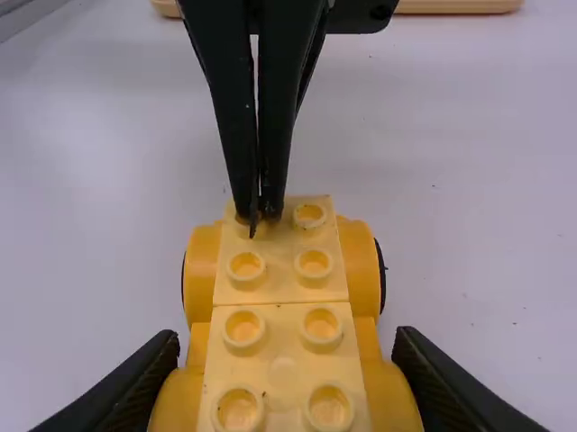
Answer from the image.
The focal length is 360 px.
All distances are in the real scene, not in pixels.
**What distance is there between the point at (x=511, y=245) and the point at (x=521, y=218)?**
Approximately 0.7 in.

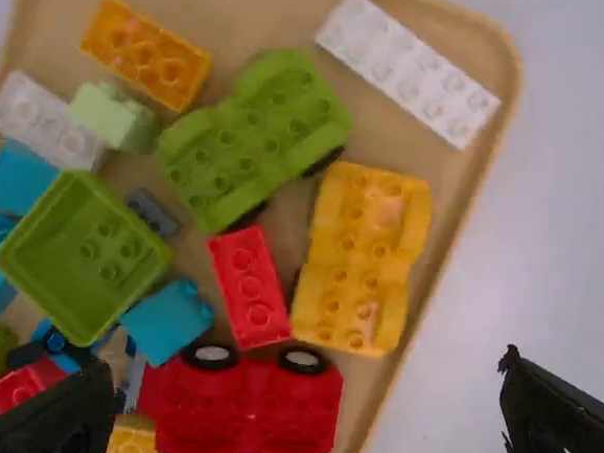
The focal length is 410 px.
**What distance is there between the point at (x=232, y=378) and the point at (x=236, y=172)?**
Approximately 4.1 in.

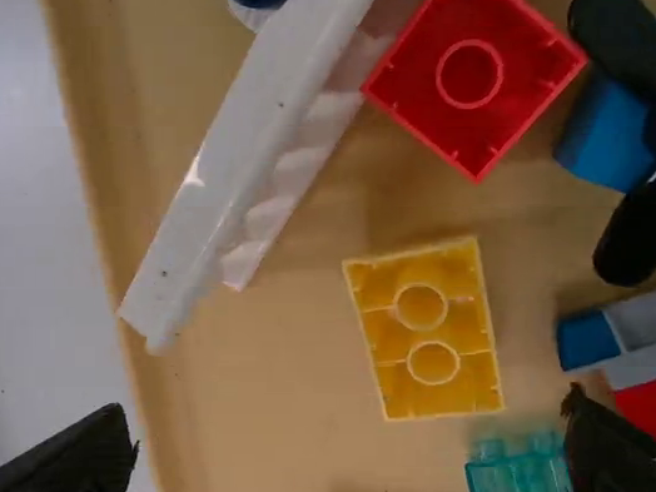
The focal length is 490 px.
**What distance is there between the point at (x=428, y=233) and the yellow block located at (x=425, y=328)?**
Approximately 1.1 in.

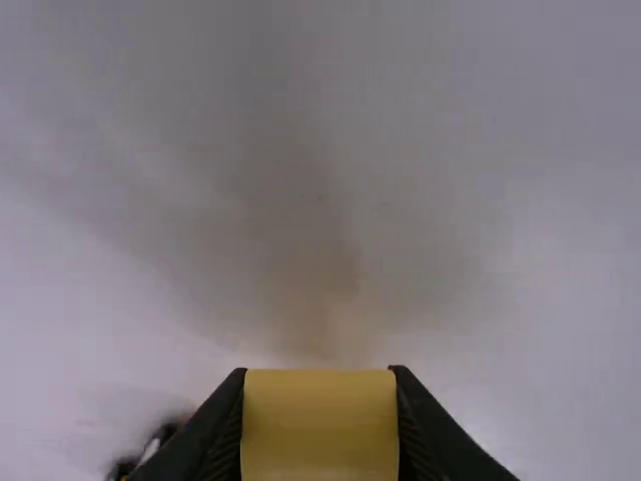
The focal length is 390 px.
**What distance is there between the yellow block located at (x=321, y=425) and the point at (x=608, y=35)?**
Approximately 3.5 in.

